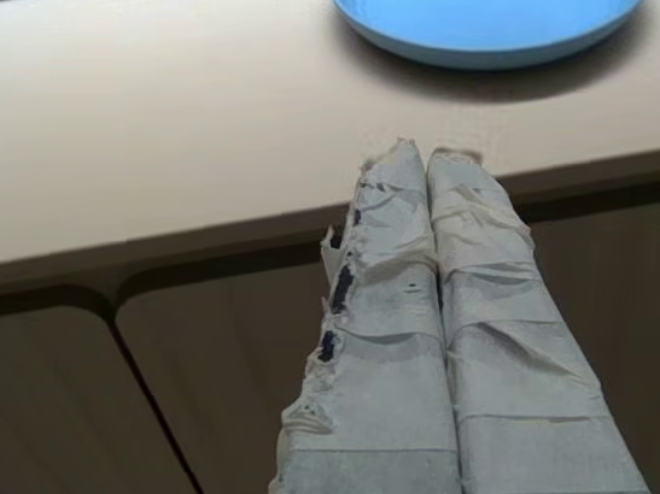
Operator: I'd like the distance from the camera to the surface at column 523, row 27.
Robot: 462 mm.
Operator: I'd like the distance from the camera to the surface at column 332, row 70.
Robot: 463 mm.
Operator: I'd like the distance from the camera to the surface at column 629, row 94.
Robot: 416 mm.
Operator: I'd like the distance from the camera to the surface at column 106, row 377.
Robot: 455 mm.
